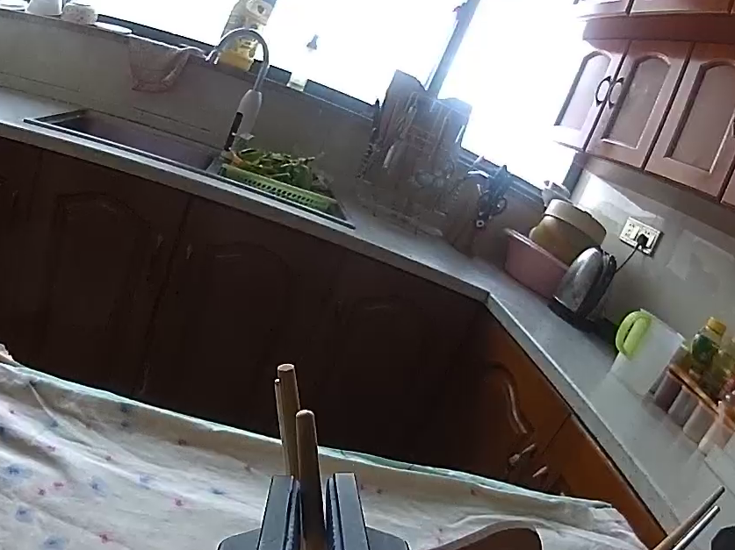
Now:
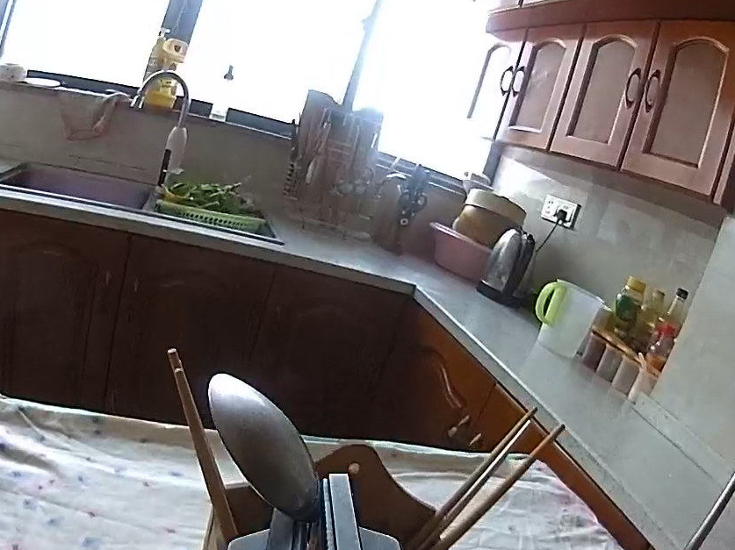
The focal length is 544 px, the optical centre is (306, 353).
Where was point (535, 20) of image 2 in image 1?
[639, 32]
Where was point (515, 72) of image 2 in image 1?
[613, 83]
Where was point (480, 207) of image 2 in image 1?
[561, 219]
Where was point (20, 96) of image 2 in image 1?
[88, 39]
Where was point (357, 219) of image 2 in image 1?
[432, 214]
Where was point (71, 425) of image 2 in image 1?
[92, 411]
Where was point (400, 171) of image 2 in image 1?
[483, 170]
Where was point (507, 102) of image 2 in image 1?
[601, 113]
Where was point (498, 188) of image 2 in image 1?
[579, 201]
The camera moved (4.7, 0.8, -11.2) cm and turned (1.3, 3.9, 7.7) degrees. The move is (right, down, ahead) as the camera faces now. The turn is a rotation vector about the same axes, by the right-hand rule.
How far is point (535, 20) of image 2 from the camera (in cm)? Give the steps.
Match in image 1: (639, 32)
Lens distortion: too large to triangulate
Depth by eye ≈ 133.7 cm
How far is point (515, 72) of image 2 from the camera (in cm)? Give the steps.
Match in image 1: (613, 83)
Lens distortion: too large to triangulate
Depth by eye ≈ 148.2 cm
